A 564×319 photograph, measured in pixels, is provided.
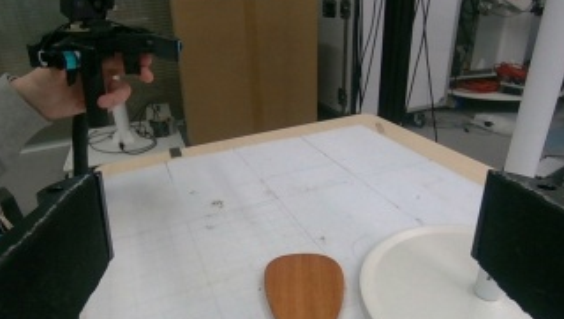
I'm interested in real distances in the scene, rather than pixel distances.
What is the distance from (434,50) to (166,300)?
7.774 ft

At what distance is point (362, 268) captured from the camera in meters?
0.369

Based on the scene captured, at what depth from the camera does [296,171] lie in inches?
23.25

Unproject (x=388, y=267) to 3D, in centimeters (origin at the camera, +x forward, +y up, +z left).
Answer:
(36.9, -10.2, -10.0)

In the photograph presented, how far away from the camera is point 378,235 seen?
1.431 ft

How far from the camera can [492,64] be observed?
9.291 ft

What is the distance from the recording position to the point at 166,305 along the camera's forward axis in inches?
13.53

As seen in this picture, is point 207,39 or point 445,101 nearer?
point 207,39

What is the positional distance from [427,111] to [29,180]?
2454mm

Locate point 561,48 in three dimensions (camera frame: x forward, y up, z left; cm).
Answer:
(25.0, 6.8, -17.0)

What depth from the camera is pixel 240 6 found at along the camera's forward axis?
6.106 ft

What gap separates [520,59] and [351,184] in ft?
9.477

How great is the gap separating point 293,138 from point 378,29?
111.3 cm

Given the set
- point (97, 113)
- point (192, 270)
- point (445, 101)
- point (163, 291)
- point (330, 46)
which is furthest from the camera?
point (445, 101)

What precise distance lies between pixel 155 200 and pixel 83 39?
235 mm

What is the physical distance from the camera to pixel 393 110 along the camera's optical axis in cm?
160.7

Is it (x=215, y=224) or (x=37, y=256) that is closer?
(x=37, y=256)

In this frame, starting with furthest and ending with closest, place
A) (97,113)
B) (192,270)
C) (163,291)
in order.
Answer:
(97,113) > (192,270) > (163,291)

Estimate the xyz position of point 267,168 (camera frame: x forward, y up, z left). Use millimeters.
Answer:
(608, -14, 25)

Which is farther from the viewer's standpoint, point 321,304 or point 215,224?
point 215,224

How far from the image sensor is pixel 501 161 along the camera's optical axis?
2.076m

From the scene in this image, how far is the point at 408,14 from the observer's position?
145.7 centimetres

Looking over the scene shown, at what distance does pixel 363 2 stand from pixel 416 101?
3.117 ft
